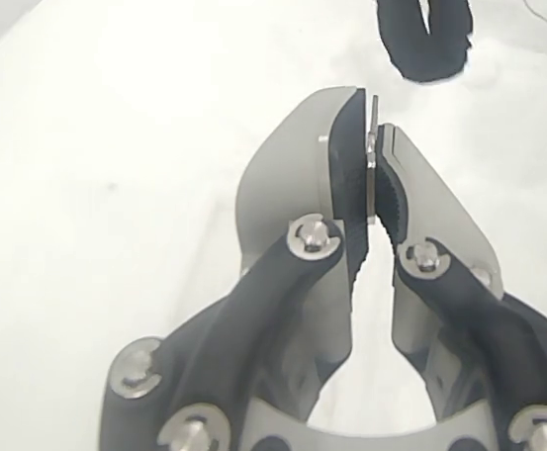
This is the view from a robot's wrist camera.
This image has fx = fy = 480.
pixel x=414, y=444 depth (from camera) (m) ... 0.066
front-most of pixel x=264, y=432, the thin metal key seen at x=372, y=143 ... pixel x=264, y=432
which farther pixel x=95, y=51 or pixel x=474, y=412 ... pixel x=95, y=51
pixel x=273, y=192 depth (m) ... 0.111
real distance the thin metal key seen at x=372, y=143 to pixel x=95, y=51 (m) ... 0.447
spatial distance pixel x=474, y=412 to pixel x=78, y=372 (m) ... 0.357
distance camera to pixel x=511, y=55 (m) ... 0.508
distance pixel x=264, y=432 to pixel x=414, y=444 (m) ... 0.020
